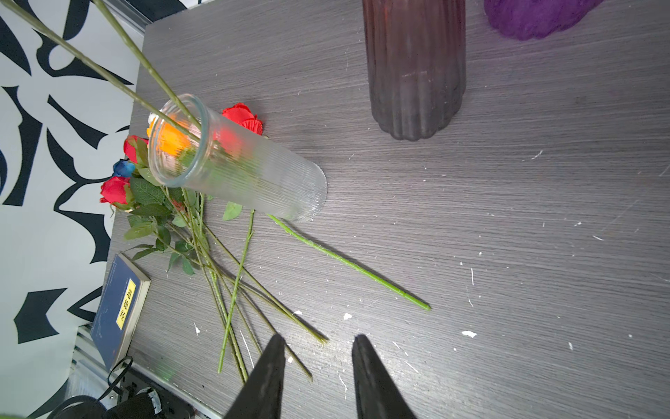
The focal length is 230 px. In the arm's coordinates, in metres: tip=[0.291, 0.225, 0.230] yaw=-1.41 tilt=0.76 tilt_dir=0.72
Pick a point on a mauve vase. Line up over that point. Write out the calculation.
Mauve vase: pixel (524, 19)
Going straight down, the gripper lands at: (317, 346)
Gap right in the image ≈ 0.142 m
Gap up in the image ≈ 0.251 m
Image right, in the arm's axes = (cos(yaw), sin(yaw)) = (cos(-1.41), sin(-1.41)) = (0.160, -0.987)
Image up, in the arm's axes = (-sin(yaw), cos(yaw)) = (0.987, 0.160)
Move = gap right · image right + gap up · image up = 0.142 · (0.160, -0.987) + 0.251 · (0.987, 0.160) = (0.270, -0.100) m
Target = tip + move = (0.291, 0.225) + (0.270, -0.100) = (0.561, 0.125) m
Distance to move = √(0.270² + (-0.100)²) = 0.288 m
Lined up already (within 0.02 m)? 0.288 ≥ 0.02, so no
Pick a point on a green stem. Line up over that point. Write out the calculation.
Green stem: pixel (308, 242)
Going straight down, the gripper lands at: (317, 346)
Gap right in the image ≈ -0.116 m
Gap up in the image ≈ 0.048 m
Image right, in the arm's axes = (cos(yaw), sin(yaw)) = (cos(-1.41), sin(-1.41)) = (0.160, -0.987)
Image up, in the arm's axes = (-sin(yaw), cos(yaw)) = (0.987, 0.160)
Move = gap right · image right + gap up · image up = -0.116 · (0.160, -0.987) + 0.048 · (0.987, 0.160) = (0.029, 0.122) m
Target = tip + move = (0.291, 0.225) + (0.029, 0.122) = (0.320, 0.347) m
Distance to move = √(0.029² + 0.122²) = 0.125 m
Lined up already (within 0.02 m)? 0.125 ≥ 0.02, so no
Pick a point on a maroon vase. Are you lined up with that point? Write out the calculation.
Maroon vase: pixel (415, 31)
Going straight down, the gripper lands at: (317, 346)
Gap right in the image ≈ 0.043 m
Gap up in the image ≈ 0.173 m
Image right, in the arm's axes = (cos(yaw), sin(yaw)) = (cos(-1.41), sin(-1.41)) = (0.160, -0.987)
Image up, in the arm's axes = (-sin(yaw), cos(yaw)) = (0.987, 0.160)
Move = gap right · image right + gap up · image up = 0.043 · (0.160, -0.987) + 0.173 · (0.987, 0.160) = (0.178, -0.015) m
Target = tip + move = (0.291, 0.225) + (0.178, -0.015) = (0.469, 0.210) m
Distance to move = √(0.178² + (-0.015)²) = 0.179 m
Lined up (within 0.02 m)? 0.179 ≥ 0.02, so no
